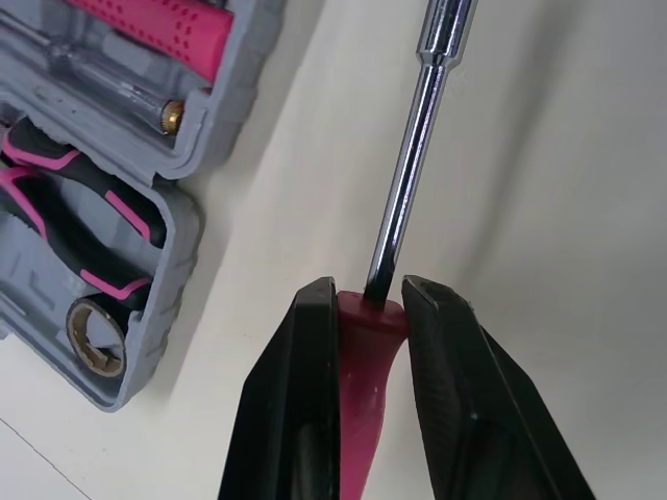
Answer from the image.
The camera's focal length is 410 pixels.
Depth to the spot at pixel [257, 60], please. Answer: About 13.7 cm
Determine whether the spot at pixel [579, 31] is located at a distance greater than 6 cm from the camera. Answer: Yes
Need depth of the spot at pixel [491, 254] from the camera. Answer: About 12.7 cm
